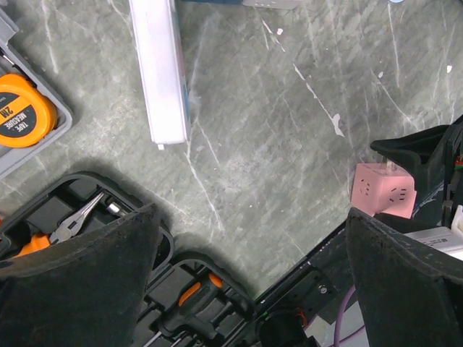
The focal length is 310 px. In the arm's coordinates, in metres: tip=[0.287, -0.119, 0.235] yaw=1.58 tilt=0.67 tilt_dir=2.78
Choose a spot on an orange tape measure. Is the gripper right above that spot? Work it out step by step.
Orange tape measure: pixel (6, 116)
Spot straight below the gripper: (207, 139)
Error right in the image ≈ -0.179 m
Error up in the image ≈ 0.033 m
Image right, in the arm's axes = (cos(yaw), sin(yaw)) = (cos(1.58), sin(1.58)) = (-0.009, 1.000)
Image up, in the arm's axes = (-sin(yaw), cos(yaw)) = (-1.000, -0.009)
Move = error right × image right + error up × image up = -0.179 × (-0.009, 1.000) + 0.033 × (-1.000, -0.009) = (-0.031, -0.179) m
Goal = tip + move = (0.287, -0.119) + (-0.031, -0.179) = (0.256, -0.298) m
Distance to move = √((-0.031)² + (-0.179)²) = 0.182 m
Lined up (within 0.02 m)? 0.182 ≥ 0.02, so no
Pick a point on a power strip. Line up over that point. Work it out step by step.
Power strip: pixel (162, 72)
Spot straight below the gripper: (207, 139)
Error right in the image ≈ -0.041 m
Error up in the image ≈ 0.069 m
Image right, in the arm's axes = (cos(yaw), sin(yaw)) = (cos(1.58), sin(1.58)) = (-0.009, 1.000)
Image up, in the arm's axes = (-sin(yaw), cos(yaw)) = (-1.000, -0.009)
Move = error right × image right + error up × image up = -0.041 × (-0.009, 1.000) + 0.069 × (-1.000, -0.009) = (-0.069, -0.042) m
Goal = tip + move = (0.287, -0.119) + (-0.069, -0.042) = (0.218, -0.161) m
Distance to move = √((-0.069)² + (-0.042)²) = 0.081 m
Lined up already (within 0.02 m)? 0.081 ≥ 0.02, so no
